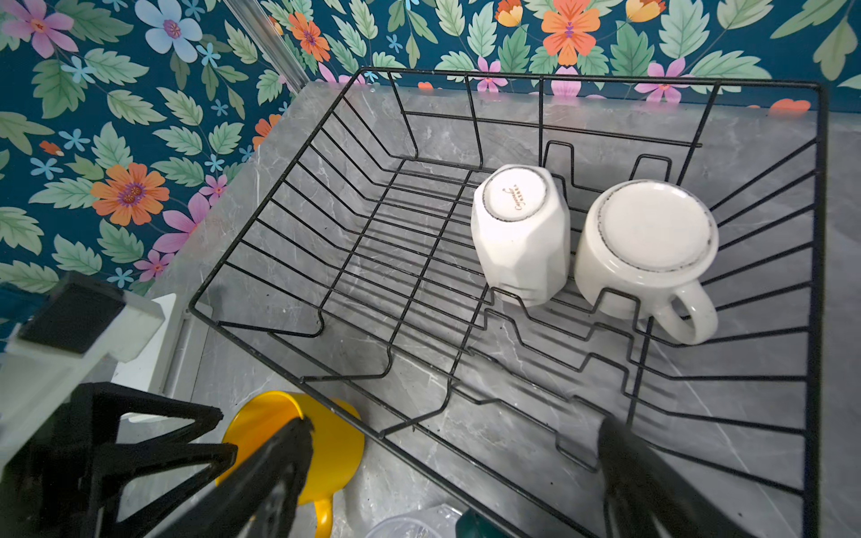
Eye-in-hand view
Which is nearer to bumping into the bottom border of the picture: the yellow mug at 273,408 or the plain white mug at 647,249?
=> The yellow mug
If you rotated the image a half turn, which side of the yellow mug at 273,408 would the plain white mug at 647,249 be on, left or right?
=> Left
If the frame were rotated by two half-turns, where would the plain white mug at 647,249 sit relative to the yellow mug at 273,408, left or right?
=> Right
